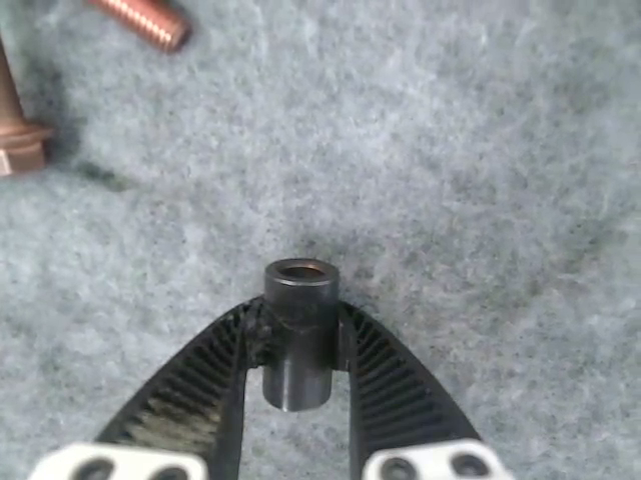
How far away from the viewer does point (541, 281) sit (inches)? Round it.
5
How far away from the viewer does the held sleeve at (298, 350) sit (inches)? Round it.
4
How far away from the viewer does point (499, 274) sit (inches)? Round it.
5
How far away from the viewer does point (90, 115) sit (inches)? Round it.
5
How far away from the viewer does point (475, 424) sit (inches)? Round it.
5
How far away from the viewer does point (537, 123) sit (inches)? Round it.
5
